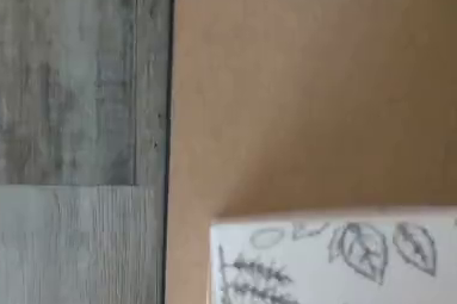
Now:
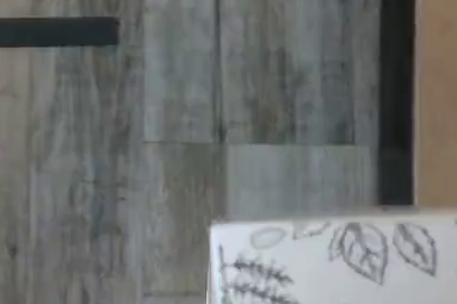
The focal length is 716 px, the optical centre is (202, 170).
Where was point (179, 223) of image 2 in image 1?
out of view
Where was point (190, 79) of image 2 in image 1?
out of view
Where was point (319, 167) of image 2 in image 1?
[91, 213]
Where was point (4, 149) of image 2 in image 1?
out of view
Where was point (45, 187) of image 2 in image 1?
out of view
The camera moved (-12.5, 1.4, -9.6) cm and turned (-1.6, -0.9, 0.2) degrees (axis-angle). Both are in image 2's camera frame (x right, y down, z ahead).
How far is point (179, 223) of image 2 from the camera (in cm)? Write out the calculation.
Match in image 1: out of view, so can't triangulate
Depth ≈ 45.5 cm
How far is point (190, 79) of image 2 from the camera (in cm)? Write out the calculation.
Match in image 1: out of view, so can't triangulate
Depth ≈ 46.0 cm
